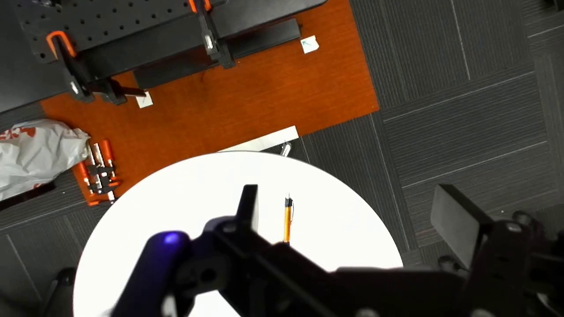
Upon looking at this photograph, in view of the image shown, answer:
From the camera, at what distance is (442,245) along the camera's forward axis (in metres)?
1.445

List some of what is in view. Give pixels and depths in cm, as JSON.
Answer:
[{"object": "white plastic bag", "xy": [40, 154], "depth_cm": 108.5}]

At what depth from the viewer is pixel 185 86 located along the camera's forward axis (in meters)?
1.236

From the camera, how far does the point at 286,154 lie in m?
1.281

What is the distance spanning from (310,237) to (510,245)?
50.7 centimetres

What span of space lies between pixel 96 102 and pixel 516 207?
5.903ft

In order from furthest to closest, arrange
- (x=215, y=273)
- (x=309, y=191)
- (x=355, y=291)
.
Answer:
(x=309, y=191)
(x=215, y=273)
(x=355, y=291)

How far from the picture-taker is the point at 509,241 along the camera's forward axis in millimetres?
104

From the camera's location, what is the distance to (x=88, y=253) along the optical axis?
55.1 cm

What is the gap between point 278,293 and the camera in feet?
0.280

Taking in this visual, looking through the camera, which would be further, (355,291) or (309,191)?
(309,191)

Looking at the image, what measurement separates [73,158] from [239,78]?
2.176 ft

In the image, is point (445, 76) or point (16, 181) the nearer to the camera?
point (16, 181)

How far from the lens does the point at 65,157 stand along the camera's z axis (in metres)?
1.154

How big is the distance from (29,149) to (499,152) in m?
1.770

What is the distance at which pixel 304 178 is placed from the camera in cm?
57.6

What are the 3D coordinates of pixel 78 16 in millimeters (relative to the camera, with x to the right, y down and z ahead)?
(-297, -205, 466)

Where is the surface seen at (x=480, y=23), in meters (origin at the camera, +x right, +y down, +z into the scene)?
(0.765, -0.531, 1.267)
